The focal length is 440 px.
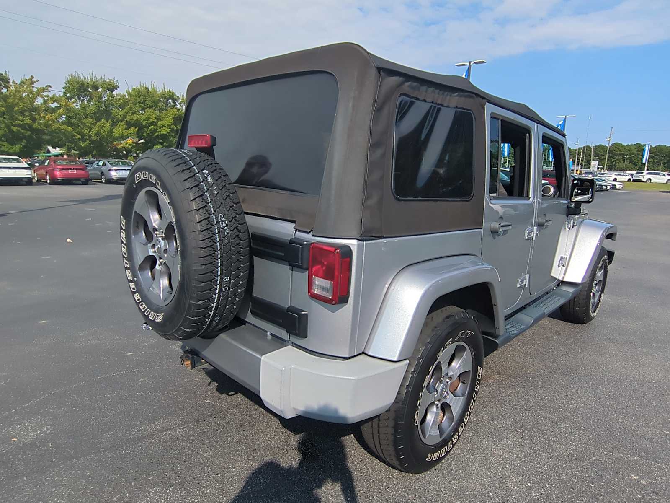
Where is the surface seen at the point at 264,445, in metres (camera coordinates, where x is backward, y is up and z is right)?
(-2.59, -1.15, -0.42)

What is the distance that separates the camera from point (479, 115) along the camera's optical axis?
104 inches

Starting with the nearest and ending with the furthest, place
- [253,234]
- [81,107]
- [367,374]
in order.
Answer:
1. [367,374]
2. [253,234]
3. [81,107]

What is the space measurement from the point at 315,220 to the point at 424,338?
0.81 meters

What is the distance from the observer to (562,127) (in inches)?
836

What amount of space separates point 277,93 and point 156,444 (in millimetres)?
2128

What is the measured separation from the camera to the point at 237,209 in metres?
2.18

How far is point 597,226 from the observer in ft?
14.5

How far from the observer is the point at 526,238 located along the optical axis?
3.33 meters

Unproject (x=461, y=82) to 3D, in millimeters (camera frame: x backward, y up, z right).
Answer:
(-2516, 968, 727)

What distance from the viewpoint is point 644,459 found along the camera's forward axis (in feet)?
8.41

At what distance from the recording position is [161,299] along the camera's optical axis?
2.37 metres

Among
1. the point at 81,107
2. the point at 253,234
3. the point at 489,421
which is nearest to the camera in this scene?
the point at 253,234

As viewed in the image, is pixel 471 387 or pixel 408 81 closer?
pixel 408 81

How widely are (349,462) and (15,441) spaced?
1.95 m

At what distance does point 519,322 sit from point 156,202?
8.89 ft

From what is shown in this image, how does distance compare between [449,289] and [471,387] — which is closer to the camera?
[449,289]

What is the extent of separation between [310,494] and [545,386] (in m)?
2.12

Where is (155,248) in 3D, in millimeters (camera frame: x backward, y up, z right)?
(-2418, 15, -990)

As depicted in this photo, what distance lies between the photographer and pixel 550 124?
3834 millimetres

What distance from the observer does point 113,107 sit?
3759 cm

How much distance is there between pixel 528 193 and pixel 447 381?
175cm

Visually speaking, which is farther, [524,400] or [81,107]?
[81,107]
